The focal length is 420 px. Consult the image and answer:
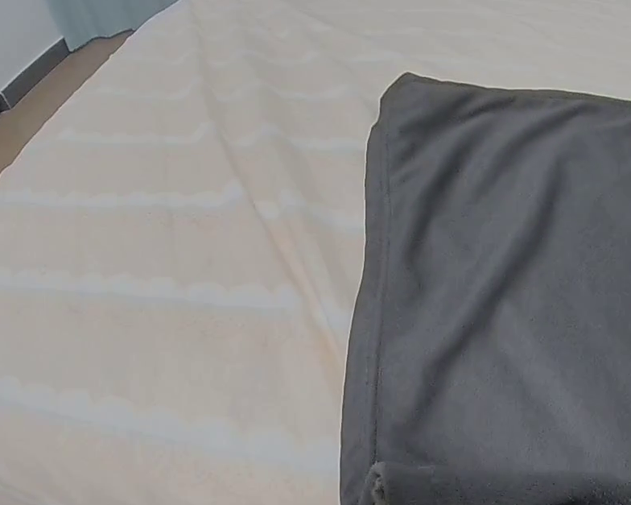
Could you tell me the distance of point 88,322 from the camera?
0.241 meters

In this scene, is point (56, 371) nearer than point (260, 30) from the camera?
Yes

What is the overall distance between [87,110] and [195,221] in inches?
9.36

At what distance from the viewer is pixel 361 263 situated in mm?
241

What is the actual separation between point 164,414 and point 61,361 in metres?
0.081

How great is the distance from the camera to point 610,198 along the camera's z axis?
0.243m

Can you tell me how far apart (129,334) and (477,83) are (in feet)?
1.137

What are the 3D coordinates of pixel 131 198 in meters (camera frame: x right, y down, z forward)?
(-0.138, -0.043, 0.312)

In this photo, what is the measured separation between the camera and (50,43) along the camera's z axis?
1.950m

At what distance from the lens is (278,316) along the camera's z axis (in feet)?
0.737

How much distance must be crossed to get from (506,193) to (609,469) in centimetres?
18.2

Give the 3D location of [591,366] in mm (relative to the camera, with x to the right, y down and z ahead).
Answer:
(138, 54, 175)

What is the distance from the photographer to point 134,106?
406mm

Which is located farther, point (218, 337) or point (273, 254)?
point (273, 254)

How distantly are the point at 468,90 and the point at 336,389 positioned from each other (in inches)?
10.49

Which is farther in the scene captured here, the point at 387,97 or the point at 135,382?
the point at 387,97

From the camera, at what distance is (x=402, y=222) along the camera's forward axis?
9.93 inches

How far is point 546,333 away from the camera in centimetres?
19.2

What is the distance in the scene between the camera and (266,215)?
0.906ft

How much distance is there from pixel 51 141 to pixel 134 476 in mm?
337

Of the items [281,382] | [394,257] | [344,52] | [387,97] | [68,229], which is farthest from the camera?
[344,52]

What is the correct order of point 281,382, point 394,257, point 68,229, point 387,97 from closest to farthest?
point 281,382, point 394,257, point 68,229, point 387,97

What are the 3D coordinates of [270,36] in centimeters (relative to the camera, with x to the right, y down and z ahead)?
(-5.7, -25.1, 47.6)
